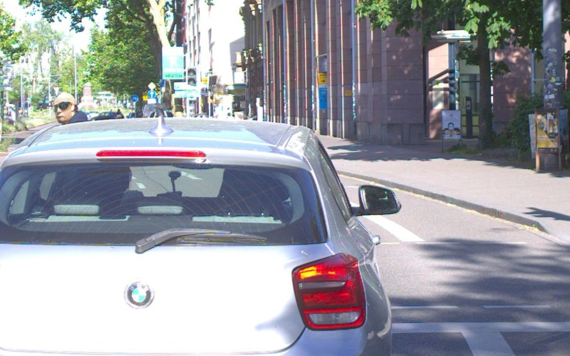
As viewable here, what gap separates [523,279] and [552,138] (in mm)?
20063

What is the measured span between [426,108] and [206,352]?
53.0 m

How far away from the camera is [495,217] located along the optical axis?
23.7 m

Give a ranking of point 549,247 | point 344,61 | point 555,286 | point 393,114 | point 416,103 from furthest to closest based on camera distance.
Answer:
point 344,61 → point 393,114 → point 416,103 → point 549,247 → point 555,286

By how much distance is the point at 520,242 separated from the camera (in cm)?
1889

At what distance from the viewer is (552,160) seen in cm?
3472

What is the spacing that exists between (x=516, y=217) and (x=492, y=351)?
41.6 ft

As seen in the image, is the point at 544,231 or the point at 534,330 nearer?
the point at 534,330

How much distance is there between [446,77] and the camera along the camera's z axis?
66.4 meters

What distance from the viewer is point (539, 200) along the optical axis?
82.2ft

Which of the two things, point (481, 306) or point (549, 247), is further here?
point (549, 247)

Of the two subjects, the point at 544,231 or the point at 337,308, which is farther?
the point at 544,231

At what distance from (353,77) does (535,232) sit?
183ft

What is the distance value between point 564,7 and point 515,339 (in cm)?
2403

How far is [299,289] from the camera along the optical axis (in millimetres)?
5842

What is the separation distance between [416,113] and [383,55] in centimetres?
491

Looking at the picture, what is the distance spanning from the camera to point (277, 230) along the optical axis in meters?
6.29

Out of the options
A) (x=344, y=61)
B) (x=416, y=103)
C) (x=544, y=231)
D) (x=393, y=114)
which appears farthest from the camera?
(x=344, y=61)

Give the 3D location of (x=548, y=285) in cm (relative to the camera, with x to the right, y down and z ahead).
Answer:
(222, 90, 1438)

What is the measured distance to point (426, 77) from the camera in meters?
58.8

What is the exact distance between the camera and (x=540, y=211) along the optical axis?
22.7 metres

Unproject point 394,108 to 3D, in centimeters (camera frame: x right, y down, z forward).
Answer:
(406, -255, 6261)

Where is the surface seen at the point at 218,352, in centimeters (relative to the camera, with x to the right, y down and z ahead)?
(-24, 63, 618)
